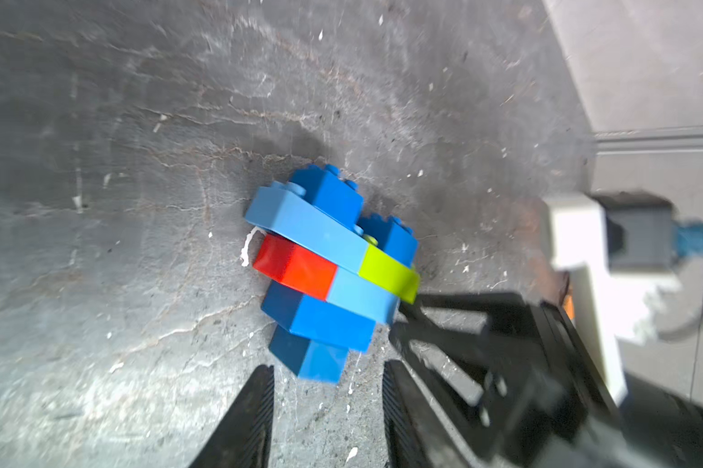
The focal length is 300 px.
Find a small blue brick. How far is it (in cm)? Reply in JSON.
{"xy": [309, 318], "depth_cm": 15.7}
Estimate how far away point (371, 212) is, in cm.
22.5
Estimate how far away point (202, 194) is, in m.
0.148
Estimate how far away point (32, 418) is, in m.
0.117
